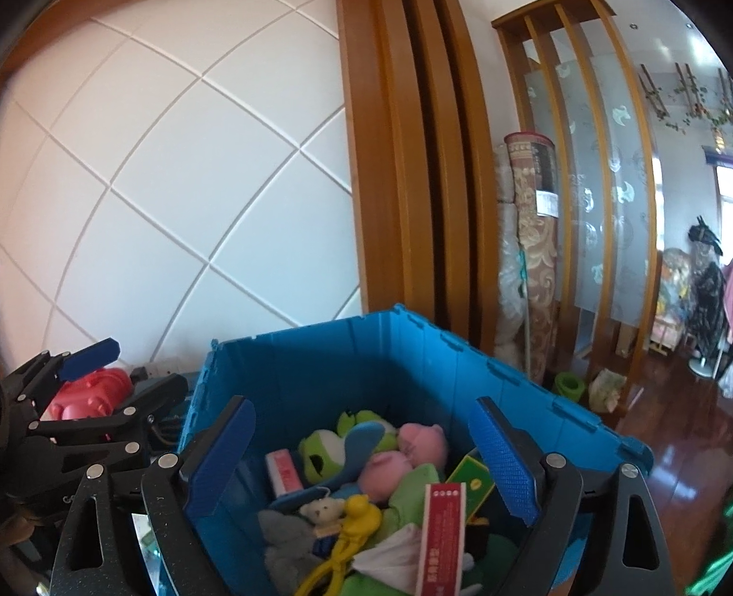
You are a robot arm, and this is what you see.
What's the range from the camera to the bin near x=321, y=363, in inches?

23.5 in

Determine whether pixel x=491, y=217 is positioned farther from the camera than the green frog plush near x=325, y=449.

yes

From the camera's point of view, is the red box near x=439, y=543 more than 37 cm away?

no

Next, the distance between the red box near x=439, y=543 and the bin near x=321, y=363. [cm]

43.7 cm

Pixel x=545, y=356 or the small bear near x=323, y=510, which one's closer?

the small bear near x=323, y=510

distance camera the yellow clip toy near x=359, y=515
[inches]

11.7 in

